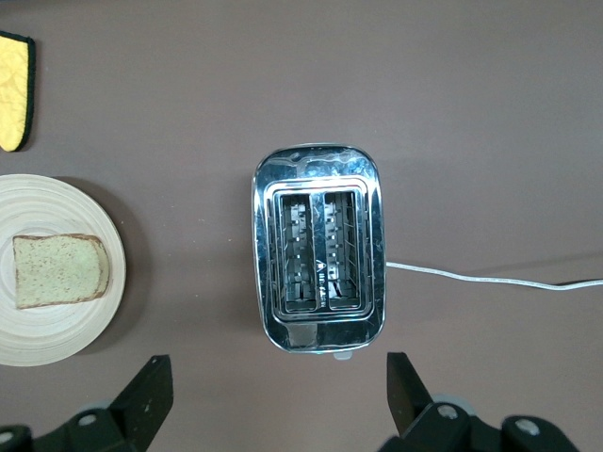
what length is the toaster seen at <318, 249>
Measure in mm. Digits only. 249
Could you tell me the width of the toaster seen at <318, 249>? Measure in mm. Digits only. 156
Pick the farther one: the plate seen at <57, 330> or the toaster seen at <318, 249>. plate
